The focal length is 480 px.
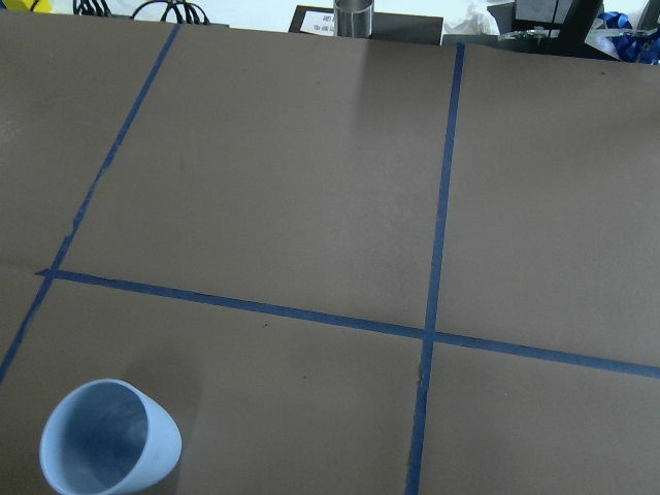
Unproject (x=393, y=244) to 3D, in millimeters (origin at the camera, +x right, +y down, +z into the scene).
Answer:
(66, -1, 504)

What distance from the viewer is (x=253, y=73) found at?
62.6 cm

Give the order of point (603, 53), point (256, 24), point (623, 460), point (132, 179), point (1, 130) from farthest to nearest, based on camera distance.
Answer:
point (256, 24), point (603, 53), point (1, 130), point (132, 179), point (623, 460)

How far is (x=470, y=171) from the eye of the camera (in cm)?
54.1

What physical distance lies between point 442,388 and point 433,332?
52 mm

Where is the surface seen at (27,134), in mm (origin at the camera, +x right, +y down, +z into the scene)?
(-383, -140, 599)

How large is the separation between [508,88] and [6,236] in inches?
24.28

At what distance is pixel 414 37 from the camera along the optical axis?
67.6cm

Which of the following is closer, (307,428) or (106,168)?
(307,428)

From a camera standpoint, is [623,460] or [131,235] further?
[131,235]

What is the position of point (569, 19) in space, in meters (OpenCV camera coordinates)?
(0.328, -0.312, 0.654)

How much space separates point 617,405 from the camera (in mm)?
421

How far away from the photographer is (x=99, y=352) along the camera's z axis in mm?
466

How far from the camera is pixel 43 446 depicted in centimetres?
32.9

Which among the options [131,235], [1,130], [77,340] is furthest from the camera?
[1,130]

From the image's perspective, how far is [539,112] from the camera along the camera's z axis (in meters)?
0.576

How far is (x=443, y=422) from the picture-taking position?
0.422m

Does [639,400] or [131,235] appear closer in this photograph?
[639,400]

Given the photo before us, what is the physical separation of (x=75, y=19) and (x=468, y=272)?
65.9 centimetres

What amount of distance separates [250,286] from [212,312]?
45 millimetres

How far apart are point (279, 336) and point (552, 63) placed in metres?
0.487

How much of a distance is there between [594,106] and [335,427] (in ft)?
1.579

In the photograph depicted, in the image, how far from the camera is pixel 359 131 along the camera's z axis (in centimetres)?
57.5
